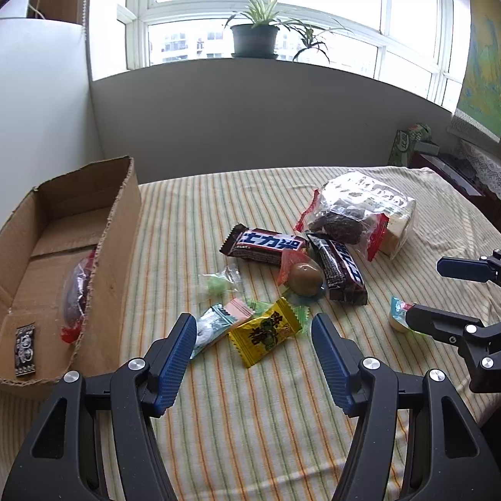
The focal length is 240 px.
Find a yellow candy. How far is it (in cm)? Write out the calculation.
Pixel: (255, 338)
Edge pixels: (237, 350), (294, 313)
Span in the image = sqrt((294 - 237)^2 + (350 - 313)^2) = 68 px
Real span: about 4.7 cm
Depth = focal length * real span / span in the image = 240 * 4.7 / 68 = 16.6 cm
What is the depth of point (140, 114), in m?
0.543
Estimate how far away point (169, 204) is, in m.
0.270
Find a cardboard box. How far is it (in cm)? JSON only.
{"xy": [84, 209], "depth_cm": 25.6}
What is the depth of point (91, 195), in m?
0.250
